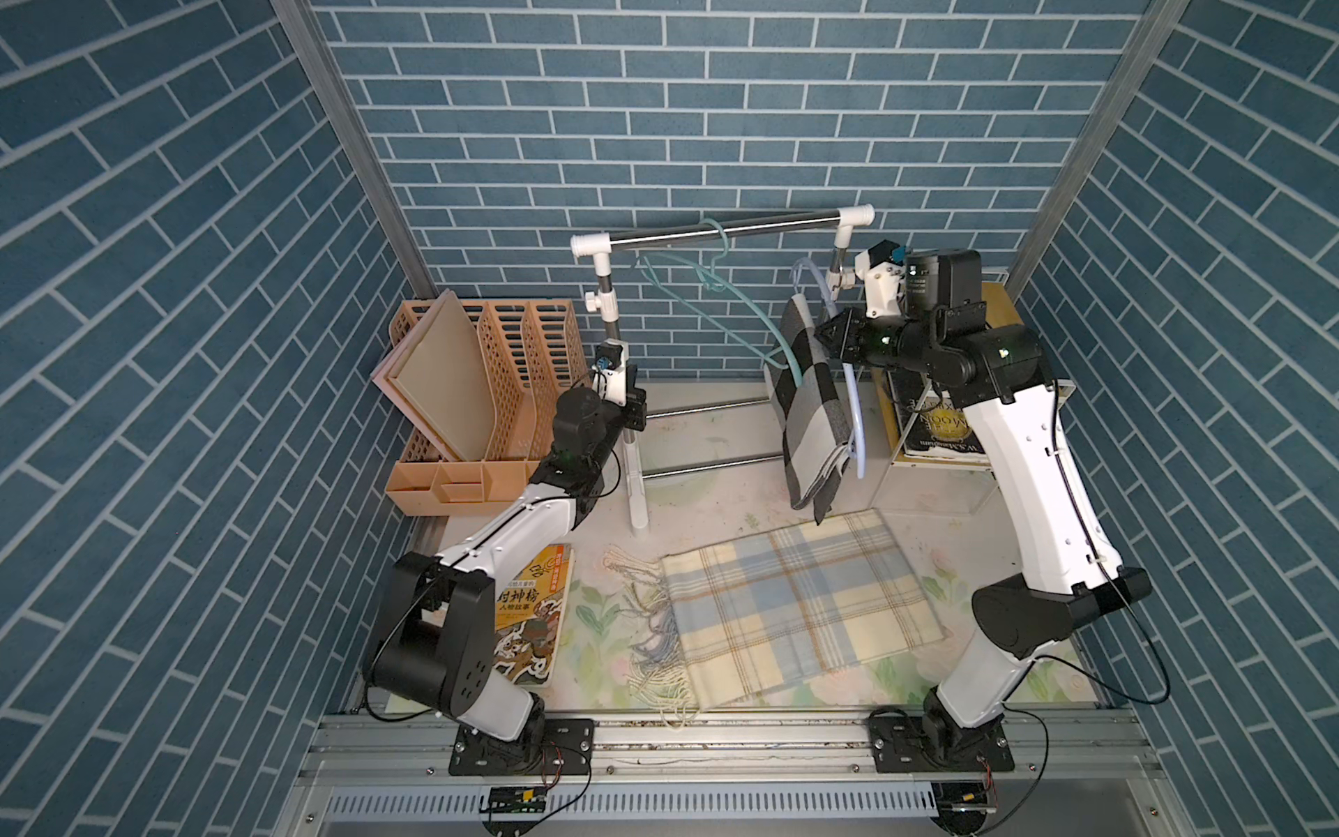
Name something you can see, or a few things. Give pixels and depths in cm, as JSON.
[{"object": "yellow blue plaid scarf", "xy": [775, 608], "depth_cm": 87.9}, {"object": "beige flat board", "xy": [449, 386], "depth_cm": 96.9}, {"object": "orange plastic file organizer", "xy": [516, 372], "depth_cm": 113.0}]
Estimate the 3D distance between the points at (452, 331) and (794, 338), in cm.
64.8
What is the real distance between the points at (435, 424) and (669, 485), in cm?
44.1
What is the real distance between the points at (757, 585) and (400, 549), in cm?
69.0
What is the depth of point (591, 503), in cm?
66.9
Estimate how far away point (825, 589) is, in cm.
90.2
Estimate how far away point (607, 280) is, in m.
0.757
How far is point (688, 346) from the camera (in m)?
1.196
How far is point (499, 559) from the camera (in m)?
0.498
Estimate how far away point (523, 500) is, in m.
0.597
